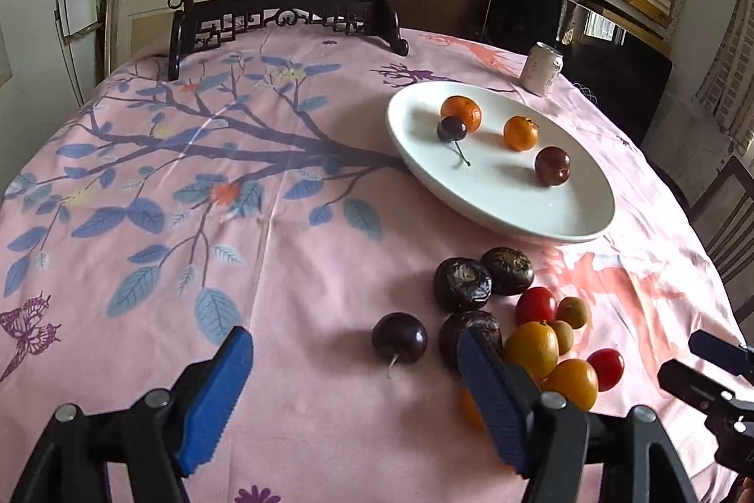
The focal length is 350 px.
Dragging a cursor across the photo from the left edge to the right edge, which would it pass first, the drink can @ (541,68) or the cherry @ (399,337)?
the cherry

Suppose the camera were aimed squarely at the cherry @ (399,337). Which way, left or right, should it pan to center the drink can @ (541,68)?
right

A robot reported the cherry @ (399,337) as the less distant object compared with the drink can @ (541,68). Was that report accurate?
yes

